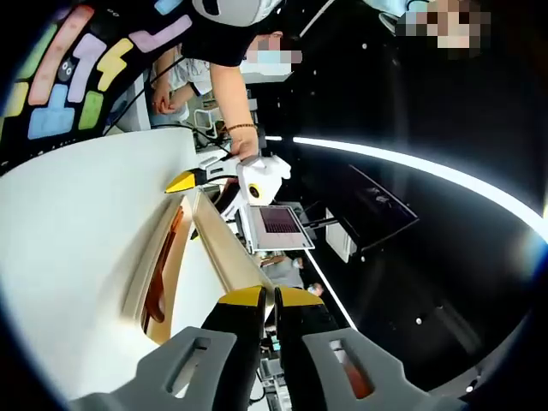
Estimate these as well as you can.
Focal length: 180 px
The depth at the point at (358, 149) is 2.388m.
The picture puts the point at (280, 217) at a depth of 0.849m.
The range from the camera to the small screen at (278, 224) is 0.794m.
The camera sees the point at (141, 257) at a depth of 0.148m.
